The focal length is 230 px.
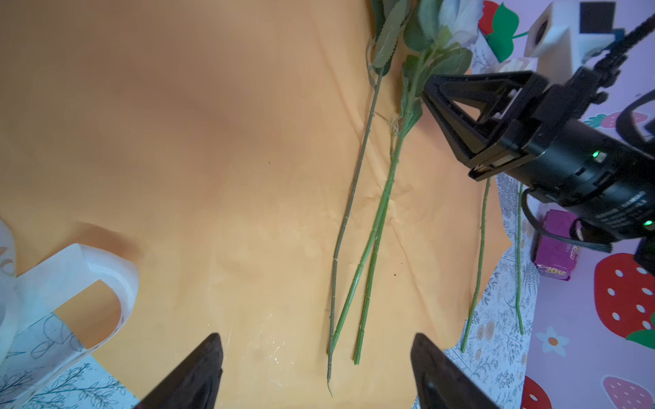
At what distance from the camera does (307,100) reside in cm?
22.4

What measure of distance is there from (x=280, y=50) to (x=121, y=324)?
23.2cm

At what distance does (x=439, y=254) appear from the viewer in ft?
1.15

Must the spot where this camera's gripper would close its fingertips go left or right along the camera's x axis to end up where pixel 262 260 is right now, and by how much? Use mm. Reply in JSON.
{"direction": "left", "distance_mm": 50}

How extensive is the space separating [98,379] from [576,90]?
36.8 centimetres

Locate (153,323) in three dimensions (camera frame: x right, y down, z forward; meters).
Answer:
(-0.121, 0.075, 0.167)

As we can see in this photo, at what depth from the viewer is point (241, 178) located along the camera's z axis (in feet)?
0.64

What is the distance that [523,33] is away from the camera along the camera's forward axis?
0.40 meters

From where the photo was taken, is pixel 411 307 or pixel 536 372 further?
pixel 536 372

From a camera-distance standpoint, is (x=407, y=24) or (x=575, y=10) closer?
(x=575, y=10)

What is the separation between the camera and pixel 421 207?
322 mm

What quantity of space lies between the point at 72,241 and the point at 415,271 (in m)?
0.35

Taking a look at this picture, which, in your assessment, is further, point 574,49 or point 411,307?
point 411,307

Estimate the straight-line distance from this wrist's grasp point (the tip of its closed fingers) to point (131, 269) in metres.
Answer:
0.13

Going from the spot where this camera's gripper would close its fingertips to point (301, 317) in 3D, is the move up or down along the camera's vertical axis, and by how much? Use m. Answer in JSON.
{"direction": "down", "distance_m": 0.047}

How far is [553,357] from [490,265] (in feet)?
1.24

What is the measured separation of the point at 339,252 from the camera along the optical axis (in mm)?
252

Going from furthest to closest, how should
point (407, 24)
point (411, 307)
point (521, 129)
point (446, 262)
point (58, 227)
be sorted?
1. point (446, 262)
2. point (411, 307)
3. point (407, 24)
4. point (521, 129)
5. point (58, 227)

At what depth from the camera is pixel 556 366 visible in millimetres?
560

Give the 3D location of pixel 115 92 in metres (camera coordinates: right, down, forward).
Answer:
(-0.134, -0.075, 0.151)

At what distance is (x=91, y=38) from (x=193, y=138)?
0.249ft

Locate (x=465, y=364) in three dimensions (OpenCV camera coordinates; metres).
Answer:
(0.265, 0.254, 0.409)

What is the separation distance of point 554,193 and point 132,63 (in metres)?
0.32

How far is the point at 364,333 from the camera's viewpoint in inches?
10.88

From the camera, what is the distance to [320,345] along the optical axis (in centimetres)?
24.4

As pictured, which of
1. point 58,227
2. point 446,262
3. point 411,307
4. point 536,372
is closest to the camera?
point 58,227

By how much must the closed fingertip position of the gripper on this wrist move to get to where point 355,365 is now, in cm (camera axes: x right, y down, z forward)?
(4.5, 11.8, 17.7)
